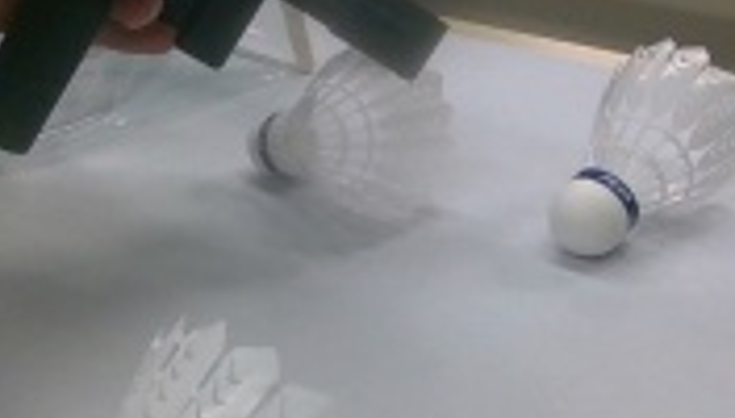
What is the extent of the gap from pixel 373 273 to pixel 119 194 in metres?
0.11

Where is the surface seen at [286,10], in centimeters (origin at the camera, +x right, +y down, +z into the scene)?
(-4.2, -10.1, 46.3)

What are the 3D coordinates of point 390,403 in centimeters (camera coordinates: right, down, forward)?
(0.6, 5.0, 23.4)

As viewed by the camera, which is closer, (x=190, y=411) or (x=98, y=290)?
(x=190, y=411)

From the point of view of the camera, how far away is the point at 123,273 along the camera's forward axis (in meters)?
0.29

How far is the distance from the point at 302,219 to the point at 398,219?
0.114ft

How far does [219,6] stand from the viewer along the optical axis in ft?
0.92

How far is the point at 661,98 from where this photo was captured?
315 millimetres

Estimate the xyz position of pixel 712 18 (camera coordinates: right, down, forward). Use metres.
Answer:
(0.542, -0.300, 1.464)

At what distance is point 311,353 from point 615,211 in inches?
4.37

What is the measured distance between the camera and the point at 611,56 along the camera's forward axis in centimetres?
58.5

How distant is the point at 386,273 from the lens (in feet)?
0.97

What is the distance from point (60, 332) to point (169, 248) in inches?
2.25

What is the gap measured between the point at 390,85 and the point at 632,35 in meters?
1.33

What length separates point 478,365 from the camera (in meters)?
0.25

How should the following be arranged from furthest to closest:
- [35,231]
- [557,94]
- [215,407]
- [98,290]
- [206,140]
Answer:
[557,94]
[206,140]
[35,231]
[98,290]
[215,407]

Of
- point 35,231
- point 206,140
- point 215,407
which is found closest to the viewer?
point 215,407

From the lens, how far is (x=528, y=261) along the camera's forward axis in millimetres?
304

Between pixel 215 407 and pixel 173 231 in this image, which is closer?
pixel 215 407

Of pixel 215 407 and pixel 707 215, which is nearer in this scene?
pixel 215 407

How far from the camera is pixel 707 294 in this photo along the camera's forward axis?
0.29 meters

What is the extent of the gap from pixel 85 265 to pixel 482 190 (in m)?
0.15

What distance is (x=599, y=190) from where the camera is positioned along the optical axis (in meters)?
0.30
